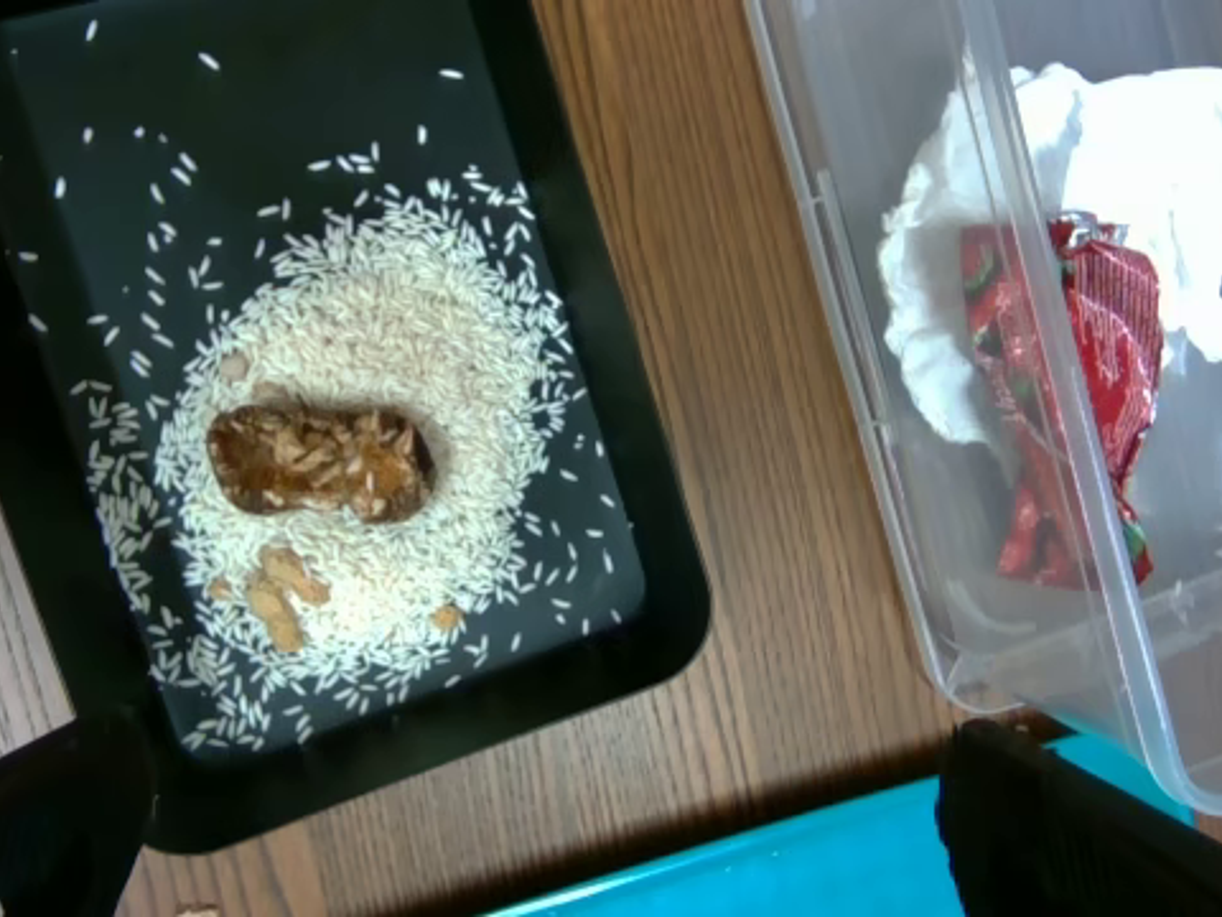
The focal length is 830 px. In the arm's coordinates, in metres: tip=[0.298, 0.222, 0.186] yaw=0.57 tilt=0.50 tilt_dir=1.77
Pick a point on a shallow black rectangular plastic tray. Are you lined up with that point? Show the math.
Shallow black rectangular plastic tray: pixel (232, 793)
Going straight down, the gripper lands at: (435, 563)
Gap right in the image ≈ -0.064 m
Gap up in the image ≈ -0.074 m
Image right, in the arm's axes = (cos(yaw), sin(yaw)) = (cos(0.57), sin(0.57)) = (0.842, 0.540)
Image up, in the arm's axes = (-sin(yaw), cos(yaw)) = (-0.540, 0.842)
Move = gap right × image right + gap up × image up = -0.064 × (0.842, 0.540) + (-0.074) × (-0.540, 0.842) = (-0.014, -0.097) m
Goal = tip + move = (0.298, 0.222) + (-0.014, -0.097) = (0.284, 0.125) m
Distance to move = √((-0.014)² + (-0.097)²) = 0.098 m
Lined up (within 0.02 m)? 0.098 ≥ 0.02, so no
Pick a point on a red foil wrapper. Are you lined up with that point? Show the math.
Red foil wrapper: pixel (1111, 278)
Going straight down, the gripper lands at: (435, 563)
Gap right in the image ≈ 0.207 m
Gap up in the image ≈ 0.094 m
Image right, in the arm's axes = (cos(yaw), sin(yaw)) = (cos(0.57), sin(0.57)) = (0.842, 0.540)
Image up, in the arm's axes = (-sin(yaw), cos(yaw)) = (-0.540, 0.842)
Move = gap right × image right + gap up × image up = 0.207 × (0.842, 0.540) + 0.094 × (-0.540, 0.842) = (0.124, 0.191) m
Goal = tip + move = (0.298, 0.222) + (0.124, 0.191) = (0.422, 0.413) m
Distance to move = √(0.124² + 0.191²) = 0.228 m
Lined up (within 0.02 m)? 0.228 ≥ 0.02, so no
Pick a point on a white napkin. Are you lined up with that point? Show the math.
White napkin: pixel (1213, 164)
Going straight down, the gripper lands at: (435, 563)
Gap right in the image ≈ 0.275 m
Gap up in the image ≈ 0.144 m
Image right, in the arm's axes = (cos(yaw), sin(yaw)) = (cos(0.57), sin(0.57)) = (0.842, 0.540)
Image up, in the arm's axes = (-sin(yaw), cos(yaw)) = (-0.540, 0.842)
Move = gap right × image right + gap up × image up = 0.275 × (0.842, 0.540) + 0.144 × (-0.540, 0.842) = (0.154, 0.270) m
Goal = tip + move = (0.298, 0.222) + (0.154, 0.270) = (0.452, 0.492) m
Distance to move = √(0.154² + 0.270²) = 0.311 m
Lined up (within 0.02 m)? 0.311 ≥ 0.02, so no
